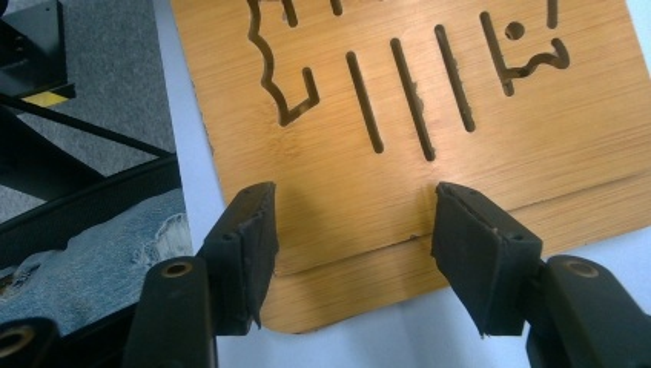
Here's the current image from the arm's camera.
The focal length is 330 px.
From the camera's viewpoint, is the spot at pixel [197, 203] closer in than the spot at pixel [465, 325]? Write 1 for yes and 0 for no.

0

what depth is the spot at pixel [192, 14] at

The z-distance from the camera to the spot at pixel [192, 14] is 5.7 in.

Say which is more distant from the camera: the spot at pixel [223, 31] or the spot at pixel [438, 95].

Of the spot at pixel [223, 31] and the spot at pixel [438, 95], the camera is farther from the spot at pixel [223, 31].

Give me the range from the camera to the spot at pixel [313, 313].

Along the camera's viewing axis, the spot at pixel [313, 313] is 4.5 in out.

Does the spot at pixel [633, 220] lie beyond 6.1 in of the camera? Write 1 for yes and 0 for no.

0

